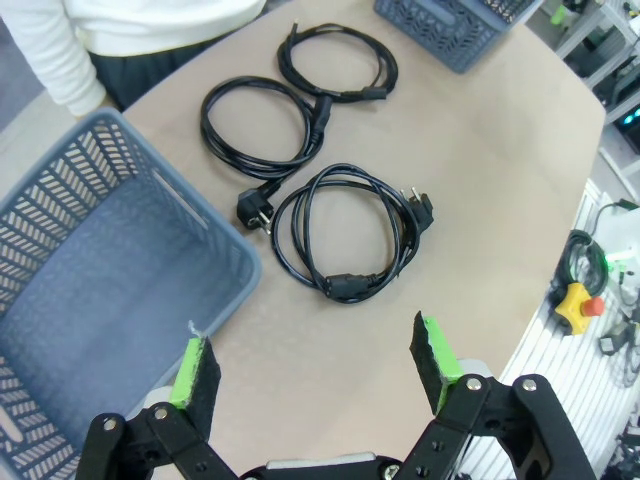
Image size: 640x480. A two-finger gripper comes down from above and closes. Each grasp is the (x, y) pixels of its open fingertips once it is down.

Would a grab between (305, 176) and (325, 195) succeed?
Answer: Yes

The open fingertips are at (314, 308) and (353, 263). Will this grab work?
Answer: Yes

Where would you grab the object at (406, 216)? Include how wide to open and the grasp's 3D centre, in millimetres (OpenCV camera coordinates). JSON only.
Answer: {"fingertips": [[298, 180], [322, 201]], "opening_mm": 38, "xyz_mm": [-14, -64, 422]}

